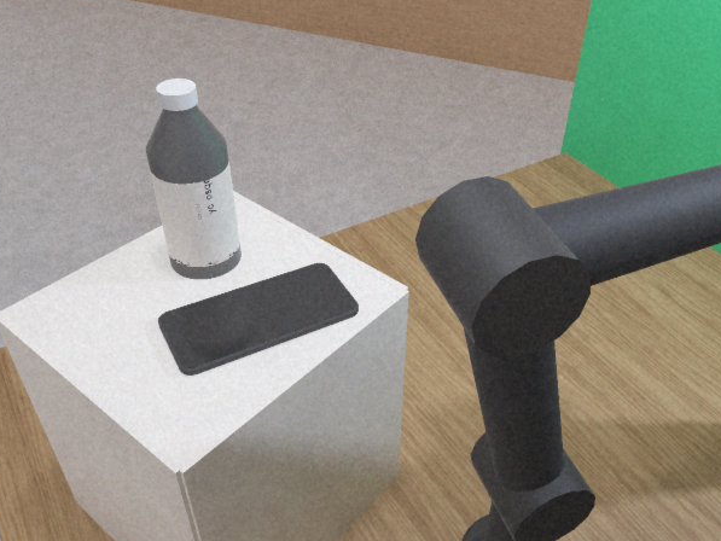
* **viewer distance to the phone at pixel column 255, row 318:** 61.6 cm
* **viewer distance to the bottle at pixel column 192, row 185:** 60.3 cm
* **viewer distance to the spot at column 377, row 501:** 80.9 cm
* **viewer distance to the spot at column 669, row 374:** 95.0 cm
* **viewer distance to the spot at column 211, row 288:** 65.8 cm
